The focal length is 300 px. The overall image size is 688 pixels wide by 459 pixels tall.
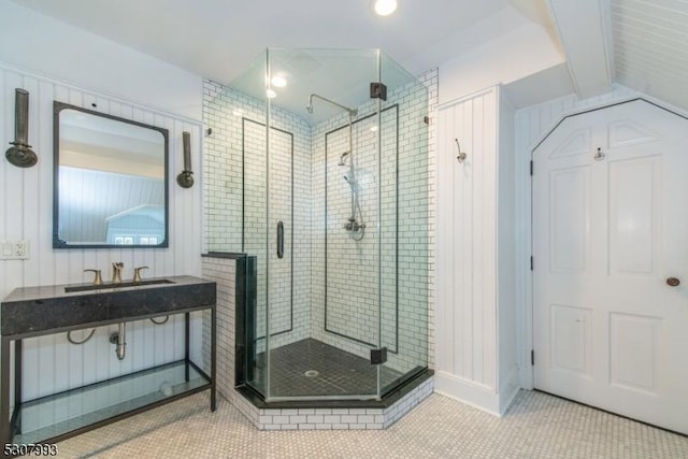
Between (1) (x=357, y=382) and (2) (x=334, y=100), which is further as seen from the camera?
(2) (x=334, y=100)

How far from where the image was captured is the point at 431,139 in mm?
2516

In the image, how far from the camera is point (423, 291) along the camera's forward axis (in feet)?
8.33

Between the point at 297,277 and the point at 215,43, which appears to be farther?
the point at 297,277

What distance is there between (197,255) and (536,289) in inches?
112

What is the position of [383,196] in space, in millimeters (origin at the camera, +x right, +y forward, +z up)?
(327, 2527, 278)

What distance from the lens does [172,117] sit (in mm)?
2535

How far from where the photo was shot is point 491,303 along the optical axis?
2.16 meters

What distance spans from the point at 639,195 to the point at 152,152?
3512mm

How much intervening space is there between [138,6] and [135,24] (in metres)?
0.19

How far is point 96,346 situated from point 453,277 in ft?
8.76

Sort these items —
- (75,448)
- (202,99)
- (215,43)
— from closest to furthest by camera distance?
(75,448)
(215,43)
(202,99)

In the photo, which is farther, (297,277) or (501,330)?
(297,277)

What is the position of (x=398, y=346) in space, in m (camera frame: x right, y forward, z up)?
(0.43, 2.41, -0.93)

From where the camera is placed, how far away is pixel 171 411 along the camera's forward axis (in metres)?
2.12

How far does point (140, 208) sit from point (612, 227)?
11.3 feet

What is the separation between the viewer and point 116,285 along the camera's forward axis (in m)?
2.09

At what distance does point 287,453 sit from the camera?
66.6 inches

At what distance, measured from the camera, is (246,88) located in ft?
8.68

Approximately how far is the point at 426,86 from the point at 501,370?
7.48 feet

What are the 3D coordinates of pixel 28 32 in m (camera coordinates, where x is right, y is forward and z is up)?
(-2.00, 1.92, 1.24)

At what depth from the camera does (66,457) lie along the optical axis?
165 cm

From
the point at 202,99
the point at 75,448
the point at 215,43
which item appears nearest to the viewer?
the point at 75,448
